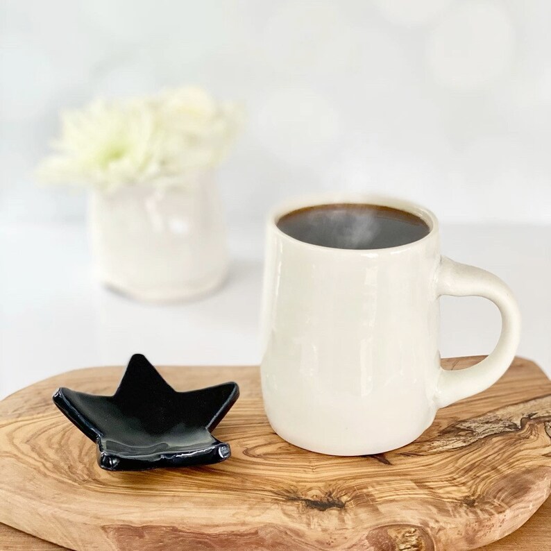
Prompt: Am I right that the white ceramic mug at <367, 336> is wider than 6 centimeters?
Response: yes

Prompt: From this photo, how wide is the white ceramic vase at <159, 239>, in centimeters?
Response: ~10.0 centimeters

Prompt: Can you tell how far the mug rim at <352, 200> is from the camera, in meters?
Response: ~0.584 meters

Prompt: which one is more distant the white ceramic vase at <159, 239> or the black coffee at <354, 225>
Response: the white ceramic vase

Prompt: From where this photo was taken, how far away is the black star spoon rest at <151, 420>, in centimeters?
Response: ~57.0 centimeters

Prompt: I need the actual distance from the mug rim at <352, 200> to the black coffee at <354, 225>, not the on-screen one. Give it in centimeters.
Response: ~1.8 centimeters

